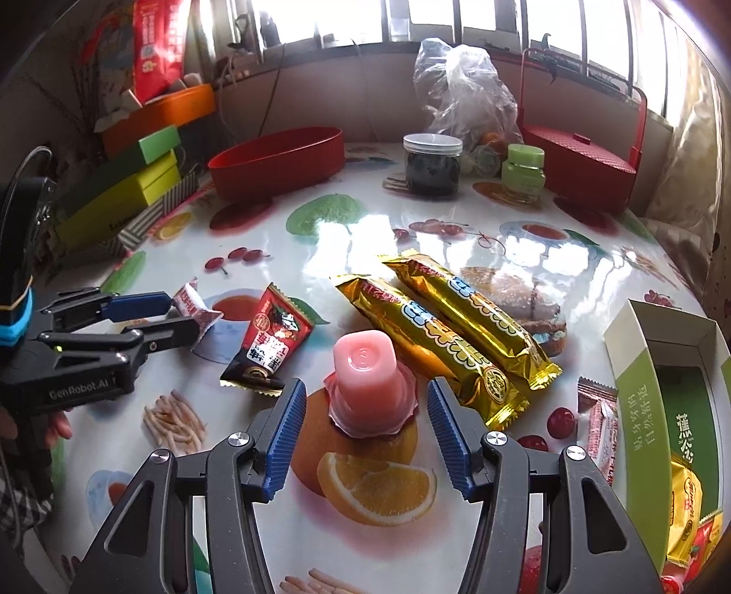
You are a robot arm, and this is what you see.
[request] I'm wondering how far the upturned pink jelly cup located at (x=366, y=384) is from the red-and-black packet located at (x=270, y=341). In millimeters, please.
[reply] 66 millimeters
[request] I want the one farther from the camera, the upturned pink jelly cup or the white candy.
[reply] the white candy
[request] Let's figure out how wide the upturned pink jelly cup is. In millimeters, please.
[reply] 46 millimeters
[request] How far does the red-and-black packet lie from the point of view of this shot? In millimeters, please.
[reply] 145 millimeters
